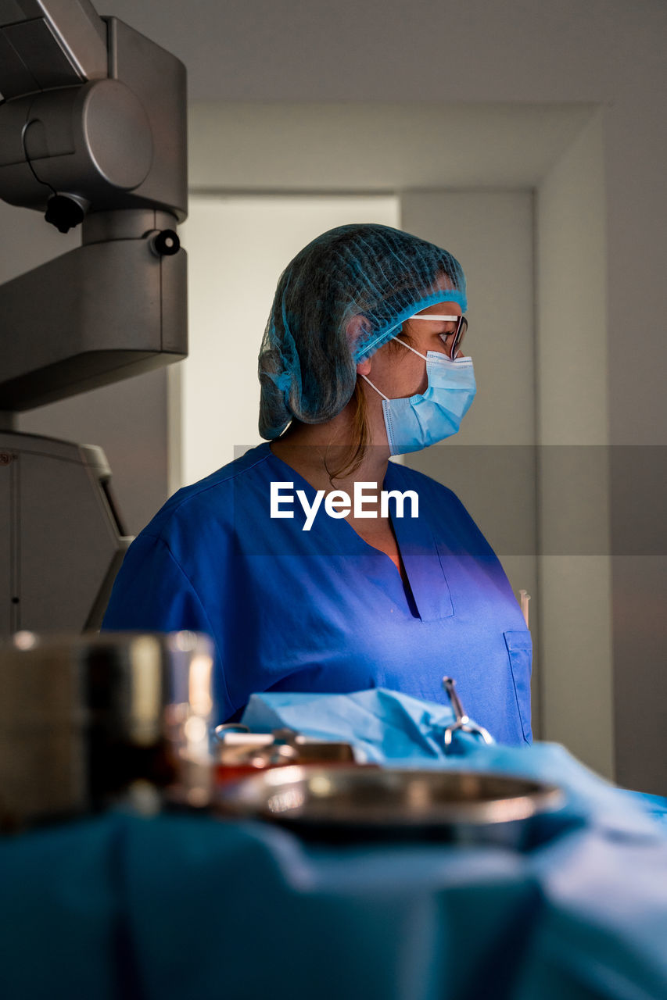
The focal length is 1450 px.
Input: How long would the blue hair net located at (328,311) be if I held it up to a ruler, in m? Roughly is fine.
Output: Taking its longest dimension, the blue hair net located at (328,311) measures about 0.3 m.
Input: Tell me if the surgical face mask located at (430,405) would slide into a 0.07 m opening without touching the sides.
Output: No
